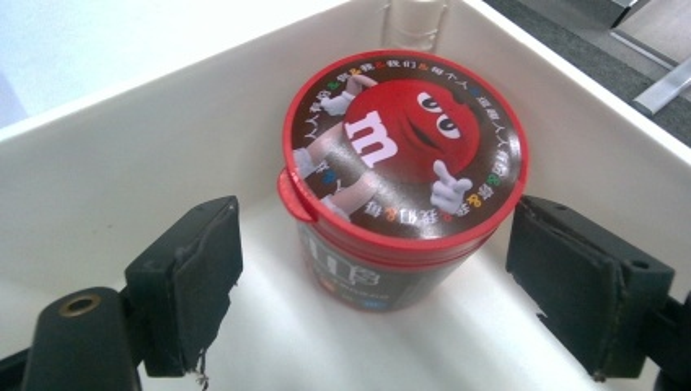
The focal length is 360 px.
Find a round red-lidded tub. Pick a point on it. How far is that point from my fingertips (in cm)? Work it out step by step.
Where the fingertips would meet: pixel (372, 215), depth ≈ 11.2 cm
Round red-lidded tub: pixel (401, 178), depth ≈ 8.4 cm
Ahead = object depth − fingertip depth = 8.4 − 11.2 = -2.8 cm
Right of the fingertips ≈ 0.5 cm
Down from the fingertips ≈ -1.0 cm
Distance = √(ahead² + right² + down²) = √((-2.8)² + 0.5² + (-1.0)²) = 3.0 cm
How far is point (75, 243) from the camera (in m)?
0.116
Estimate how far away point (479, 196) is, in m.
0.083
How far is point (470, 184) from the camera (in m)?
0.084
